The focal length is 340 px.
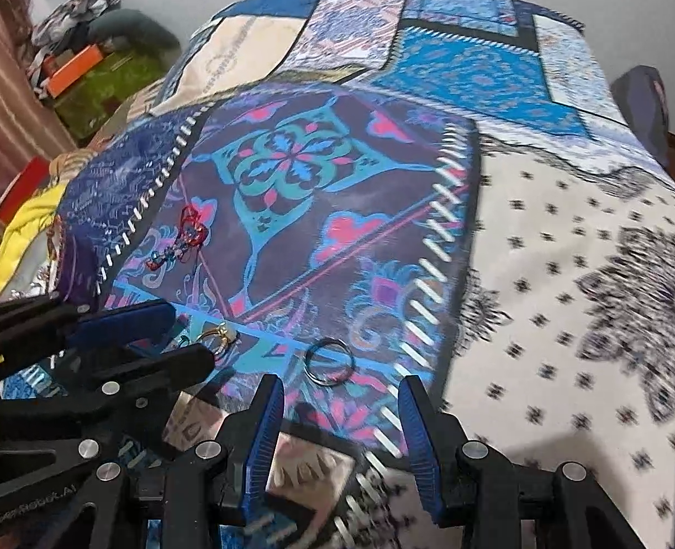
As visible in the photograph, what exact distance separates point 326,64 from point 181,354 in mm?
458

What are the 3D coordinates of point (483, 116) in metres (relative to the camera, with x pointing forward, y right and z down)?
(0.279, 0.137, -0.152)

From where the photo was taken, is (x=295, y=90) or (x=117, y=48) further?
(x=117, y=48)

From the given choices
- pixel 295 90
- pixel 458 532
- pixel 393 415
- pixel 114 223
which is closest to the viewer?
pixel 458 532

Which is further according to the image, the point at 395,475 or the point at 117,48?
the point at 117,48

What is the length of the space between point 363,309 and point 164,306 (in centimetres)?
9.8

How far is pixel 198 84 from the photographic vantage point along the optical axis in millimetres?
457

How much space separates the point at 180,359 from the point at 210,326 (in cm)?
4.3

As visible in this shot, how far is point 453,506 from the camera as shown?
0.059m

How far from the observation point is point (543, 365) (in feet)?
0.365

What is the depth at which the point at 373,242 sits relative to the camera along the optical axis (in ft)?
0.531

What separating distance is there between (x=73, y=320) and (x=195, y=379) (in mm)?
69

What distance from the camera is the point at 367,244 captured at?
162 mm

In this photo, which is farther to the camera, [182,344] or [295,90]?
[295,90]

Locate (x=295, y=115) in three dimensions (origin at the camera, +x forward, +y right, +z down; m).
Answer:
(0.216, -0.029, -0.109)

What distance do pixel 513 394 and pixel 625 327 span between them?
2.10 inches

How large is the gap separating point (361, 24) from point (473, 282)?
0.530 metres

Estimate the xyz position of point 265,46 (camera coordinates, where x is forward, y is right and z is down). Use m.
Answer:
(0.480, -0.120, -0.393)

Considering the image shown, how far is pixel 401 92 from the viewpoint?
0.302 m

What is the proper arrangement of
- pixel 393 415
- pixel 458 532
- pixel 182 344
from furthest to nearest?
pixel 182 344
pixel 393 415
pixel 458 532

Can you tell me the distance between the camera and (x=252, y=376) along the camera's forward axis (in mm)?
147

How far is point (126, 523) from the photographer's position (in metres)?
0.050

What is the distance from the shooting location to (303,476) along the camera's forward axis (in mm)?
116
